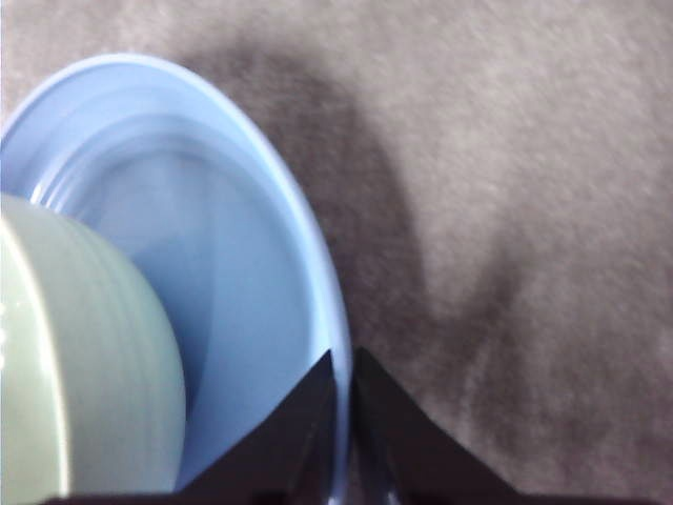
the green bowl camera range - 10.2 cm
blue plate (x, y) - [242, 306]
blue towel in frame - no
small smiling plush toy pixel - no small smiling plush toy in view
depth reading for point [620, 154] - 10.3 cm
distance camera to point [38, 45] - 27.8 cm
